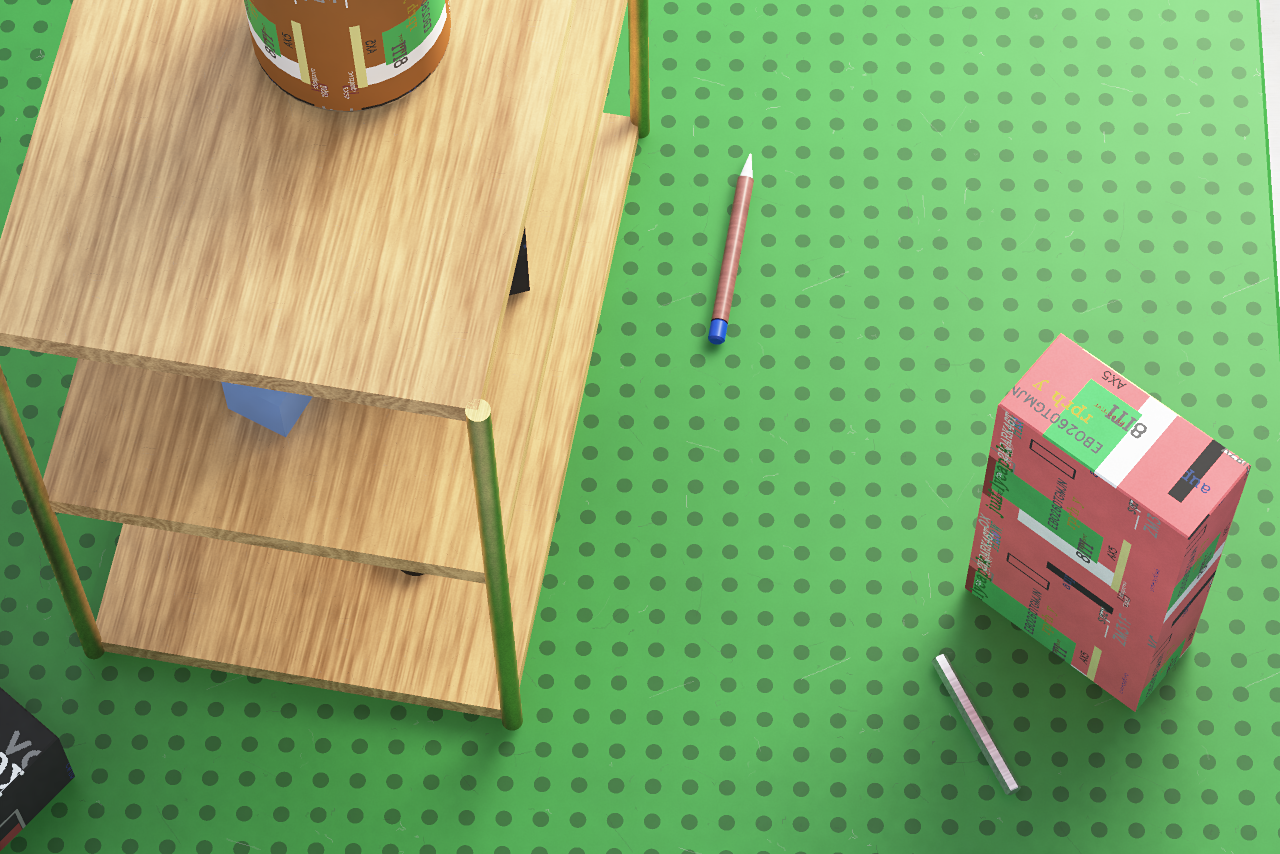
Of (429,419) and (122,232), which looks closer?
(122,232)

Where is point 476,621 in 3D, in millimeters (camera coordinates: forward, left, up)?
(1510, 70, -83)

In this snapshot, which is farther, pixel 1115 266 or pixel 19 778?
pixel 1115 266

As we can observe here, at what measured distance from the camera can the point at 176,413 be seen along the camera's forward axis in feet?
4.584

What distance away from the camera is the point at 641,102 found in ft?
5.253

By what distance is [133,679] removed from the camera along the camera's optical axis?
151.0 cm

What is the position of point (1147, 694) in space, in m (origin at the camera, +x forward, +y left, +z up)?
(1.496, -0.216, -0.114)

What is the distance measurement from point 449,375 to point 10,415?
0.179 metres

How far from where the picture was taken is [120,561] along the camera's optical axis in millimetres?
1524

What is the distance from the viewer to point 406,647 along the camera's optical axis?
150.5cm

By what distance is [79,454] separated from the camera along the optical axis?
138.9 centimetres

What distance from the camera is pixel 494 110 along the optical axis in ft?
4.242

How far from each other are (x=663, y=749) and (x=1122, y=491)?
0.828ft

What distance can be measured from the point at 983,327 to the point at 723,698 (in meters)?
0.215

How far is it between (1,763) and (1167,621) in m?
0.479

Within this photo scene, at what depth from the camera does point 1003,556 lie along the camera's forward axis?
147.2 centimetres

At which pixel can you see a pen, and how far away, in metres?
(731, 255), 1.592 metres

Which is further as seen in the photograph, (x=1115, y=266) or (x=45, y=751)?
(x=1115, y=266)
